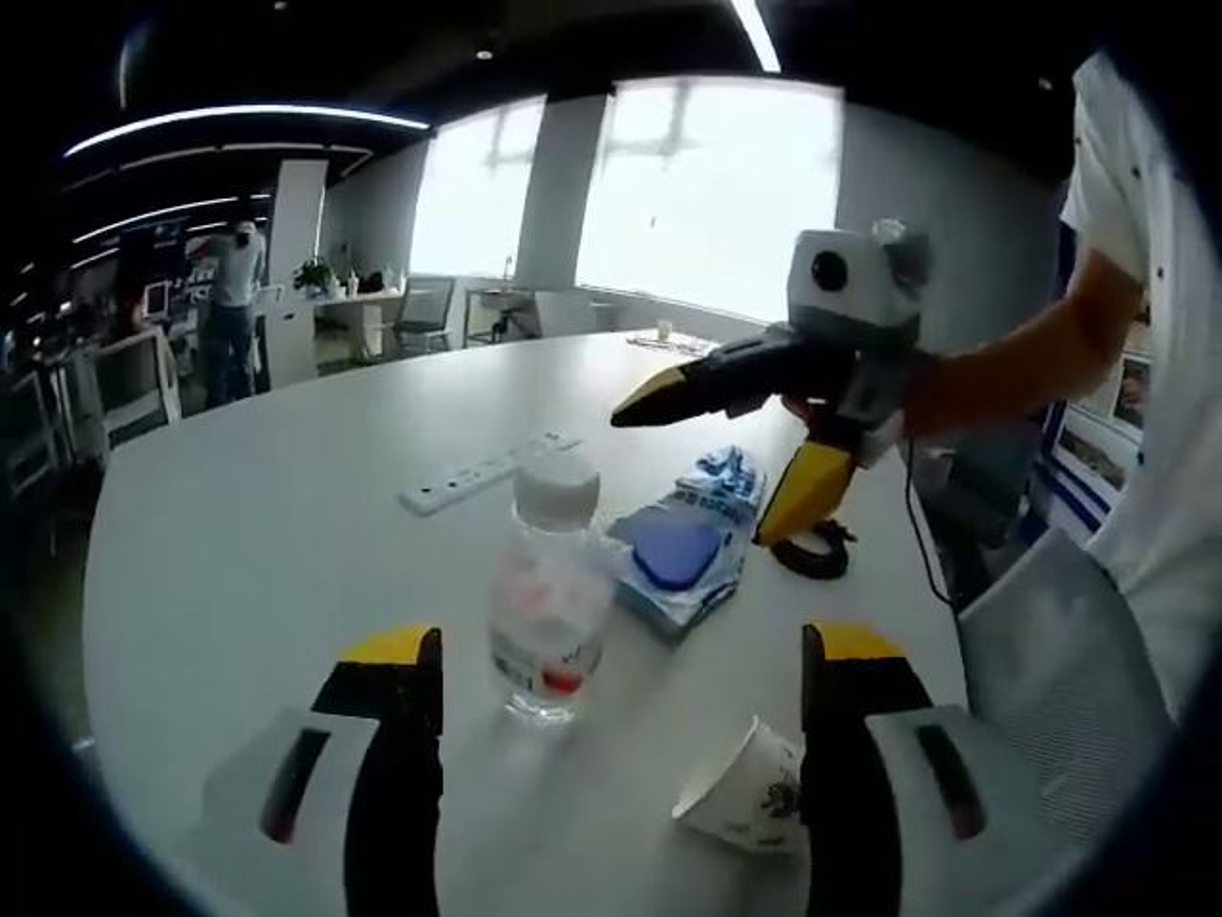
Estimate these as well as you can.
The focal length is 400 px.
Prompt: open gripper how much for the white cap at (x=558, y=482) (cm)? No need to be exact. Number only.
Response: 3

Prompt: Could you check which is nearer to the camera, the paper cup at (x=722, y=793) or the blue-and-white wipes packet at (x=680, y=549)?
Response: paper cup

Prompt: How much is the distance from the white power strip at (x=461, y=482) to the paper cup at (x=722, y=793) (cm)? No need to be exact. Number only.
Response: 42

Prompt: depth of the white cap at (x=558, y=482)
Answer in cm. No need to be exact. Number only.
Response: 14

